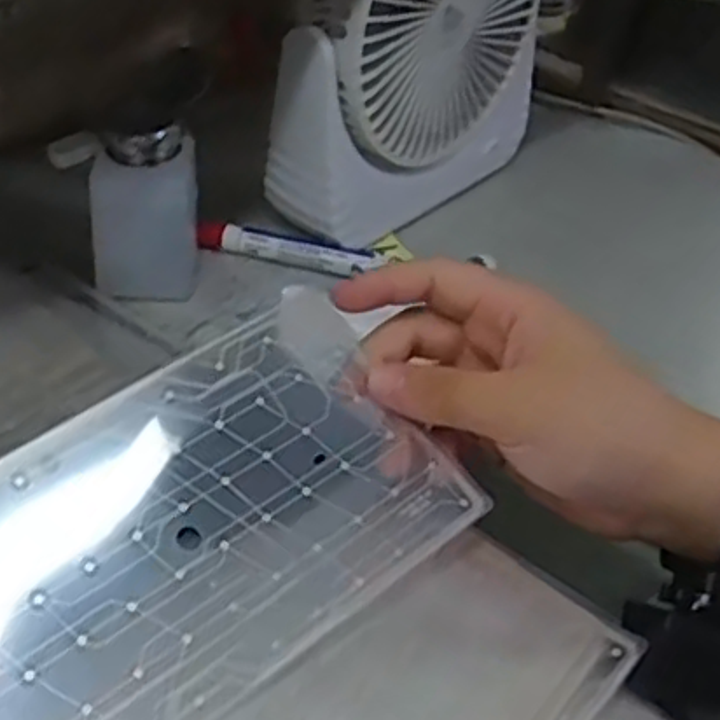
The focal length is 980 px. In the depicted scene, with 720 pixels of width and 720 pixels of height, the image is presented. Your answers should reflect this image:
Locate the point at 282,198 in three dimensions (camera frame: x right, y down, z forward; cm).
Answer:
(-4.7, -9.7, 58.0)

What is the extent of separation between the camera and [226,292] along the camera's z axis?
55.2 centimetres

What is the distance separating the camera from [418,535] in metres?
0.364

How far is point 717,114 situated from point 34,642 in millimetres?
671

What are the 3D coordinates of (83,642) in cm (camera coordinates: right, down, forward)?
(-9.0, 9.1, 31.4)

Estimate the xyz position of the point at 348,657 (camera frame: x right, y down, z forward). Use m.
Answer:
(-0.004, 0.100, 0.336)

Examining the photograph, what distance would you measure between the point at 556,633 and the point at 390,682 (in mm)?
67

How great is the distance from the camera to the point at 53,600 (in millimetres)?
316

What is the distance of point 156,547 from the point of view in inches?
13.10

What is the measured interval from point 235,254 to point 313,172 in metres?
0.069

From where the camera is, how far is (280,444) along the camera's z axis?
1.197 feet

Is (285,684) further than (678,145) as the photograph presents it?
No

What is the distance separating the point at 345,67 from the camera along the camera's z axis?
20.07 inches

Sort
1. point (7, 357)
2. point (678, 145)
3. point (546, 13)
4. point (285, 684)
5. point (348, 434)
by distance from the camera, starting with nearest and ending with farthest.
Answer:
point (285, 684) < point (348, 434) < point (7, 357) < point (678, 145) < point (546, 13)

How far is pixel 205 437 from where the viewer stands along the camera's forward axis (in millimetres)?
355

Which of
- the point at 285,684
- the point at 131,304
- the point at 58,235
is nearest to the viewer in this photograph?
the point at 285,684

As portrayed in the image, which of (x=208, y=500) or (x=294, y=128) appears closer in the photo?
(x=208, y=500)

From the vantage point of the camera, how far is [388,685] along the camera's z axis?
334 mm

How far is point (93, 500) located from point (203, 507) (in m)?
0.038

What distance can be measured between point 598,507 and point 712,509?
0.128 ft

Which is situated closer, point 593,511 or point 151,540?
point 151,540

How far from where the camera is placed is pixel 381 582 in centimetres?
35.3

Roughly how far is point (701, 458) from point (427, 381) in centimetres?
10.1
